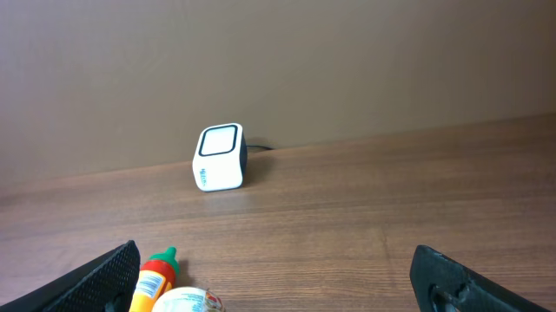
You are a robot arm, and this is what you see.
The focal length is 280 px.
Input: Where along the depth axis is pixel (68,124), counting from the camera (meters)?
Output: approximately 0.671 meters
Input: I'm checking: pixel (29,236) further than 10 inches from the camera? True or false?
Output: true
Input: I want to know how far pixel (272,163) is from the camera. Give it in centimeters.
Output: approximately 58.6 centimeters
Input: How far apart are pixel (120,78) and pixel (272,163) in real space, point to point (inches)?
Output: approximately 14.9 inches
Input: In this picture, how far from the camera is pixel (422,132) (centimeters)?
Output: approximately 58.6 centimeters
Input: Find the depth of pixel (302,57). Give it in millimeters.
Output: approximately 555 millimeters
